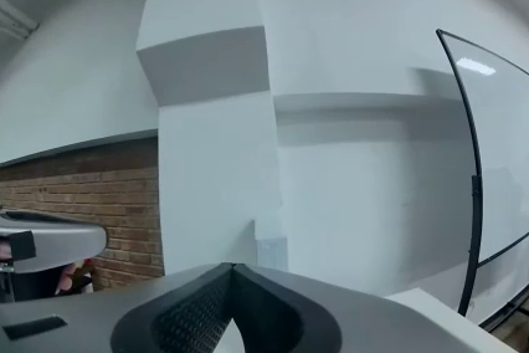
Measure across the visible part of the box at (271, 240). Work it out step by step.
True span ~ 5.5 cm
Edge pixels: (255, 242), (286, 240)
Span in the image = sqrt((286 - 255)**2 + (242 - 240)**2) = 31 px
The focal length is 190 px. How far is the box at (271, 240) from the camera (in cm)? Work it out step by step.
Depth = focal length * true span / span in the image = 190 * 5.5 / 31 = 33.7 cm
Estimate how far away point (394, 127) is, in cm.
70.3
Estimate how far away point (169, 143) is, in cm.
63.3
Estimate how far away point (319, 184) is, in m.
0.732
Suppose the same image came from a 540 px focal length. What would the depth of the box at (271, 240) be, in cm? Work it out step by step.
Depth = focal length * true span / span in the image = 540 * 5.5 / 31 = 95.8 cm
